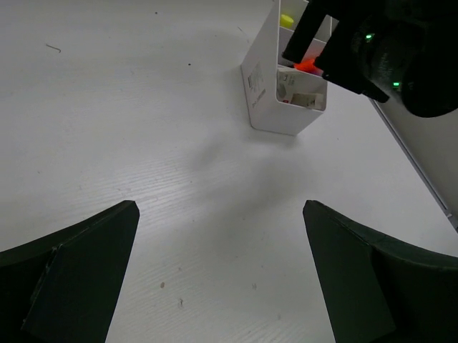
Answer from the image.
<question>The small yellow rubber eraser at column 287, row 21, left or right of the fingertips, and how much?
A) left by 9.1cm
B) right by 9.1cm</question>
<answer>B</answer>
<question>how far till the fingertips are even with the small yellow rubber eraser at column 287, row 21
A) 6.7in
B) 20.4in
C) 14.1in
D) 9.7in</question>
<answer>C</answer>
